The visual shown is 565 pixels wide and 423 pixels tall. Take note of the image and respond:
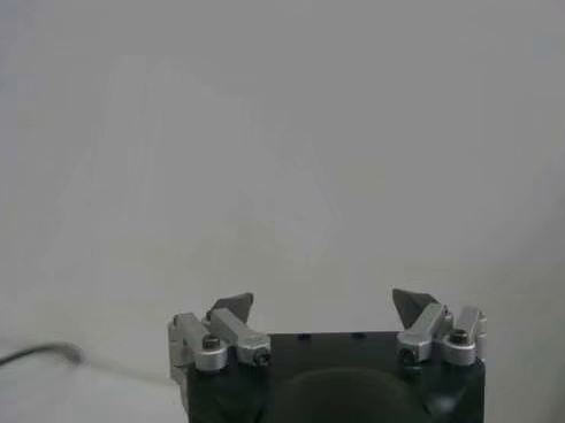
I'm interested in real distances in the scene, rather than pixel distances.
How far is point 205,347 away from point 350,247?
11.64 inches

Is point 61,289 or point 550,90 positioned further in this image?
point 61,289

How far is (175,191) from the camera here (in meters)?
0.440

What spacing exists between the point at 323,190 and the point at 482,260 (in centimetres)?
19.8

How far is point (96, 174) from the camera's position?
1.473 ft

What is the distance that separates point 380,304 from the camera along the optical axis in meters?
0.432

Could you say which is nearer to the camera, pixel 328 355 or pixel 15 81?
pixel 328 355

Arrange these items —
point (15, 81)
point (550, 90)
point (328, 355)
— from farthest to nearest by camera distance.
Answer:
point (15, 81), point (550, 90), point (328, 355)

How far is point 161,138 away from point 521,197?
0.404m

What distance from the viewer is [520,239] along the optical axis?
1.326 ft

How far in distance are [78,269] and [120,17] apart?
28.8 cm

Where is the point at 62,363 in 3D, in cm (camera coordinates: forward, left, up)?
(48.4, 26.9, -18.8)

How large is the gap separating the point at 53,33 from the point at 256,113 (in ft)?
0.766

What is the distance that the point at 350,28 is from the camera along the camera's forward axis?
387mm

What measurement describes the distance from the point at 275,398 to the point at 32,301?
47.4 cm

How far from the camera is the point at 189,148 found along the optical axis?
42.9 centimetres

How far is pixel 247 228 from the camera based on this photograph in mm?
436

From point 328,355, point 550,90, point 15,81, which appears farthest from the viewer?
point 15,81

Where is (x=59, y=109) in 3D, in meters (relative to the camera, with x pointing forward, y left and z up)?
(0.443, 0.247, 0.113)

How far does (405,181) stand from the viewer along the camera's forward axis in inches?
16.05

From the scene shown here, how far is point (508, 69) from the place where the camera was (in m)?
0.377

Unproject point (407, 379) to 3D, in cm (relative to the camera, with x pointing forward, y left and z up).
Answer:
(13.5, -4.6, -6.2)

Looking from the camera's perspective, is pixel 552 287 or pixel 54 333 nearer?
pixel 552 287
